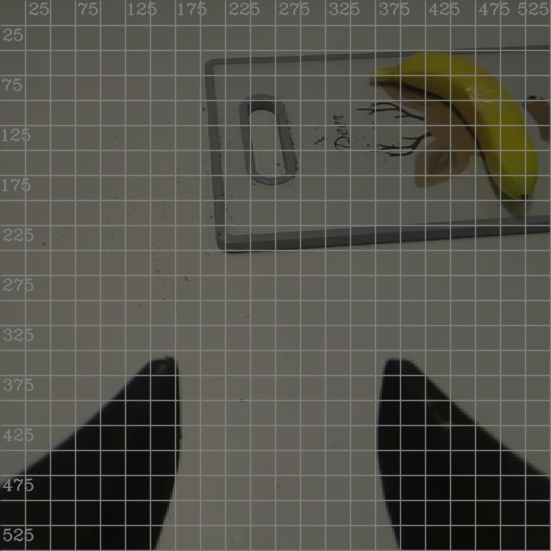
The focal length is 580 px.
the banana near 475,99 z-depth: 0.468 m.
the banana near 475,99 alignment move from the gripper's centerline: 0.160 m to the right; 0.020 m up.
